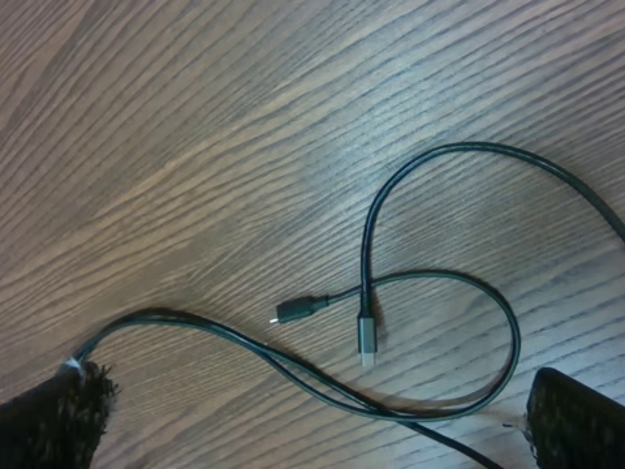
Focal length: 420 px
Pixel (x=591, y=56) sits 8 in from the camera.
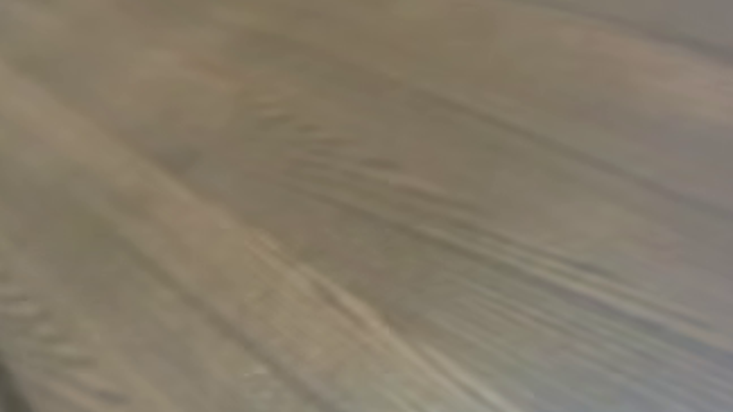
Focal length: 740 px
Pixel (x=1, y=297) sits 22 in from the camera.
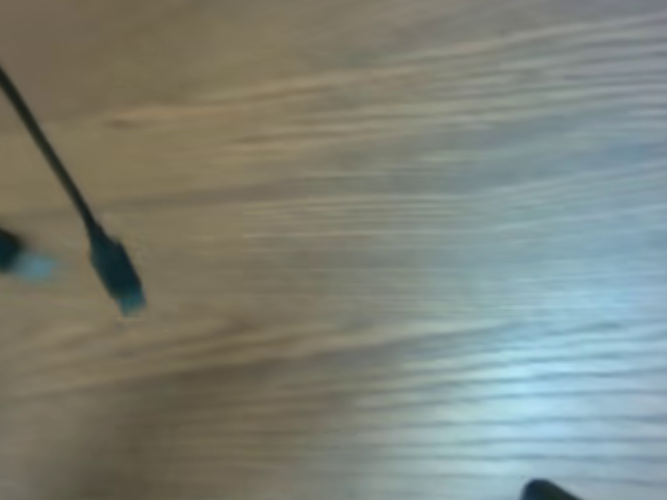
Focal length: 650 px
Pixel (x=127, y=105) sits 19 in from the camera.
